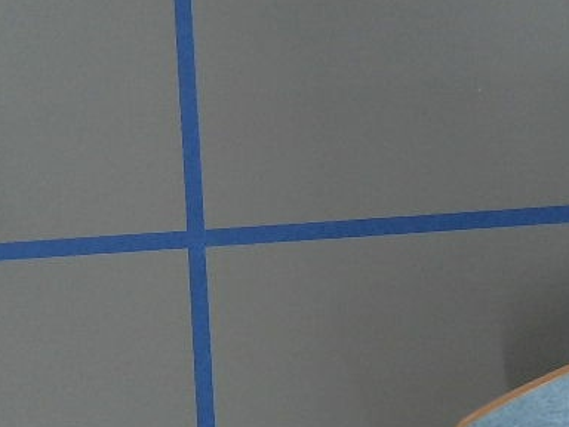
Find out if point [175, 415] is farther than 66 centimeters from the camera
Format: JSON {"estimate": false}
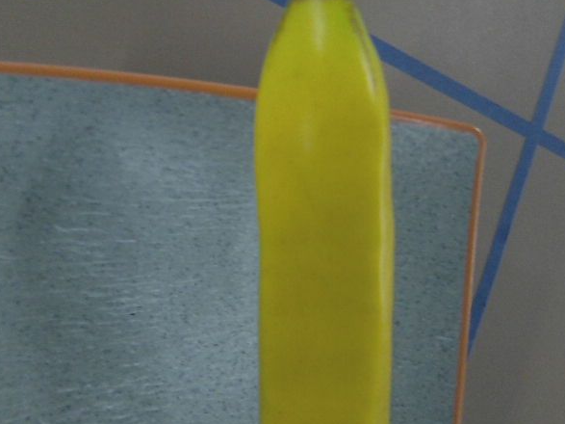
Find out if point [141, 292] is farther than 7 centimeters from the camera
Format: JSON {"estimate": true}
